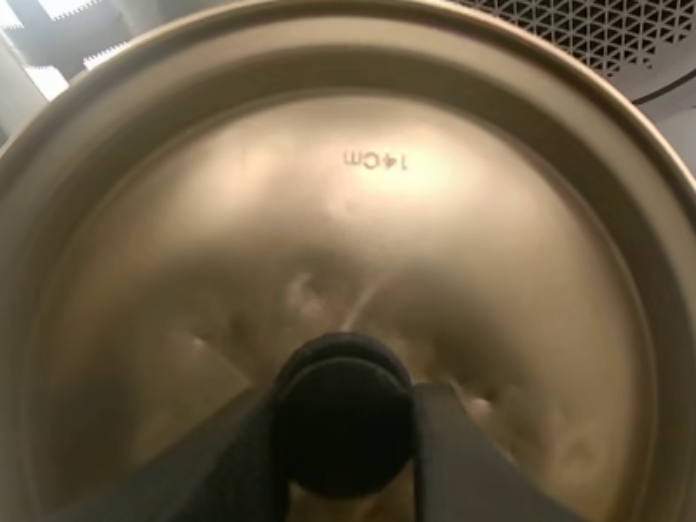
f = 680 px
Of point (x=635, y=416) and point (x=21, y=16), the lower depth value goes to point (x=635, y=416).
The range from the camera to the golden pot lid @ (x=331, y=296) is 14.9 cm.
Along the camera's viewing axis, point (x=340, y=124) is 14.9 cm out.
